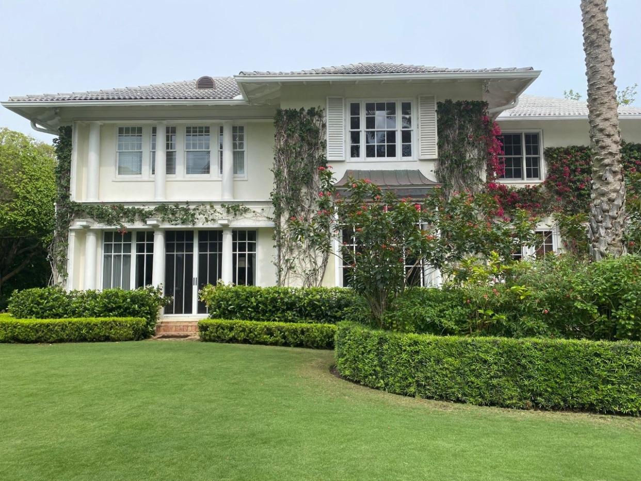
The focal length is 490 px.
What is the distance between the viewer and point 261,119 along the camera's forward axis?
14.6 metres

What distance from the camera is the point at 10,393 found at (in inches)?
263

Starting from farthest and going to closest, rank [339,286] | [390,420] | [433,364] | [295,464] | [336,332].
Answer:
[339,286] > [336,332] > [433,364] > [390,420] > [295,464]

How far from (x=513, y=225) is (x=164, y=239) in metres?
9.84

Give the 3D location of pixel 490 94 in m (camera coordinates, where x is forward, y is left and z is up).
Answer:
(14.03, -4.83, 4.17)

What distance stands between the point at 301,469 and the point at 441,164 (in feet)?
35.4

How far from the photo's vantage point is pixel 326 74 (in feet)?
42.8

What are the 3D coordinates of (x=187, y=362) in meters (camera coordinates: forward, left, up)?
(8.82, 2.39, -2.18)

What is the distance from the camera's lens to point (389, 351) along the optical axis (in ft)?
22.9

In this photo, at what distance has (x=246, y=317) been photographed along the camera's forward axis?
12.2m

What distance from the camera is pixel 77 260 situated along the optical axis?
14.4 m

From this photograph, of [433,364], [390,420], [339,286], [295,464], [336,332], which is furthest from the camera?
[339,286]

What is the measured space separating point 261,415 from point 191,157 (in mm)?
10821

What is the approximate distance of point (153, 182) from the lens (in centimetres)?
1487

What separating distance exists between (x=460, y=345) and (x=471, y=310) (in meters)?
0.79

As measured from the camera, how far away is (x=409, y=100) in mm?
13688

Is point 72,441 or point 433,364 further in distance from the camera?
point 433,364

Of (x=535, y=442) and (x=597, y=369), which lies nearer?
(x=535, y=442)

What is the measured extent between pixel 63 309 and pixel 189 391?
762 cm

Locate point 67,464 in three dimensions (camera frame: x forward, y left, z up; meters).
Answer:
(4.23, 2.18, -1.92)

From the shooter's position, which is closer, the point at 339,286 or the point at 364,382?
the point at 364,382

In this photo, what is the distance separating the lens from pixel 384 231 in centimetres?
753

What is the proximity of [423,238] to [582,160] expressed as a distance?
10.1 meters
